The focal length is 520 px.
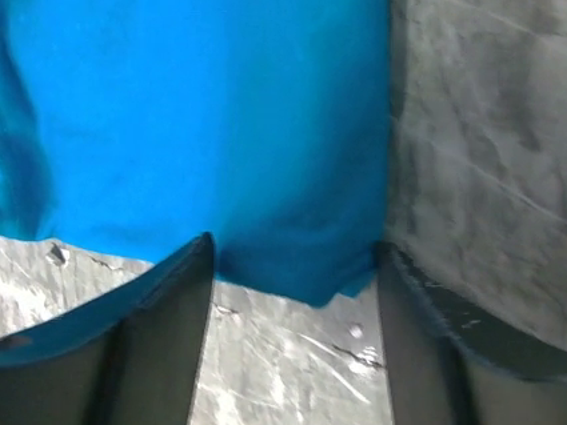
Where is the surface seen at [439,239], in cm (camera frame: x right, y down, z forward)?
(4.3, 0.7, 14.2)

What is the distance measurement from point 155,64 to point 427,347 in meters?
0.141

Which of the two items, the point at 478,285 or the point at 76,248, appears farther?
the point at 76,248

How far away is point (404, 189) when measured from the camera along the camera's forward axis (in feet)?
0.479

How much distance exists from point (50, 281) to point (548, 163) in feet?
0.780

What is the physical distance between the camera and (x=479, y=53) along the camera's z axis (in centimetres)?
12.7

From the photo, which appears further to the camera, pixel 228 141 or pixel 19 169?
pixel 19 169

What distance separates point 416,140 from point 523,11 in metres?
0.042

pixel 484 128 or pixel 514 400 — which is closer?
pixel 514 400

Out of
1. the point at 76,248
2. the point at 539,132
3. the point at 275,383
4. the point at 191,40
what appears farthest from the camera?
the point at 76,248

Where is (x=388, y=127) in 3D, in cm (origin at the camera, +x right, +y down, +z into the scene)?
(2.9, -2.4, 14.3)

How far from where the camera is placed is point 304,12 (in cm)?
13.6

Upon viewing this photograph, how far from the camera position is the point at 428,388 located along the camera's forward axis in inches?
3.06

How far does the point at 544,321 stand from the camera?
129 mm

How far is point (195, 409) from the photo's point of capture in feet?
0.716

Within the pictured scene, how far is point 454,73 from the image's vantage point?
0.132 m

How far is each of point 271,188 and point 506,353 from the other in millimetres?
90

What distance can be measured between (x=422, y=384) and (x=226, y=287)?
0.121 m

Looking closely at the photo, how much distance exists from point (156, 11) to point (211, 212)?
0.231 feet

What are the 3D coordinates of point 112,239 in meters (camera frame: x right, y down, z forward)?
(-0.067, 0.010, 0.210)

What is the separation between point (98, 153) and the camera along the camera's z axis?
0.685 ft

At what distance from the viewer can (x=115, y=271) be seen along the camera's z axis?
0.234 metres

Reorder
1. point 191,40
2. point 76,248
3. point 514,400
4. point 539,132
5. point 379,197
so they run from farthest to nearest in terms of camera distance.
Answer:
point 76,248, point 191,40, point 379,197, point 539,132, point 514,400
